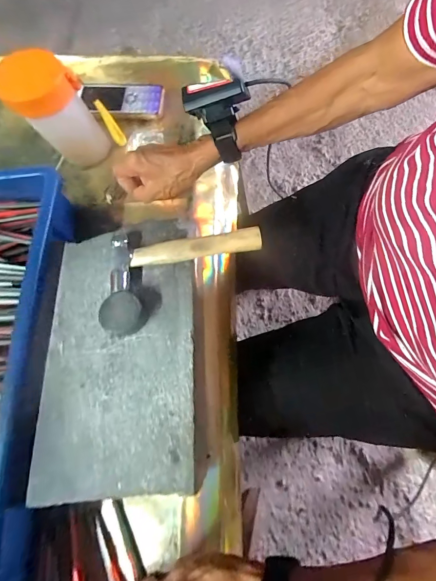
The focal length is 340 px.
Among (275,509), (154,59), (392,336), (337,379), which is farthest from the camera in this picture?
(275,509)

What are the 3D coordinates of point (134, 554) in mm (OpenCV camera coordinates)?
(-64, 226, 365)

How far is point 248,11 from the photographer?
1.181 metres

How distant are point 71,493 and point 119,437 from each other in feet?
0.161

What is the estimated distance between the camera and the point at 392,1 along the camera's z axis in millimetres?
1078

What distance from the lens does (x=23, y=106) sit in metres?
0.353

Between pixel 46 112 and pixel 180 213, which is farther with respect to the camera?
pixel 180 213

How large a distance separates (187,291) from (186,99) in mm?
203

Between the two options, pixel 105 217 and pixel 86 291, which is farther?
pixel 105 217

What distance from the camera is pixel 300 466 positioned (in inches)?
32.53

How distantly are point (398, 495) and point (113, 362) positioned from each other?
0.763m

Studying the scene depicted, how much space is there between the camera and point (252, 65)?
112.3 centimetres

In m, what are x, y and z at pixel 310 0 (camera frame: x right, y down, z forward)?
(0.381, -1.215, 1.164)

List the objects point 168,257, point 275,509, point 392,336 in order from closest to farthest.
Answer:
point 392,336 < point 168,257 < point 275,509

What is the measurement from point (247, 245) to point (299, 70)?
1.109 m

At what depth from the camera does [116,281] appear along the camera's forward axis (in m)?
0.347

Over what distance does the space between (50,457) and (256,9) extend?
1.556 metres

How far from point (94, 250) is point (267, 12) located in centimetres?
138.2

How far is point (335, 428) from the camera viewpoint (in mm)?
411

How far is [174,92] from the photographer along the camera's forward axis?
0.474 metres

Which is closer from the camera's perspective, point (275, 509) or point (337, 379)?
point (337, 379)

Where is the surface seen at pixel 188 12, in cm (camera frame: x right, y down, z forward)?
(-11.6, -112.3, 121.7)

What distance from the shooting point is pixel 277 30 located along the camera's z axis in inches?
45.33
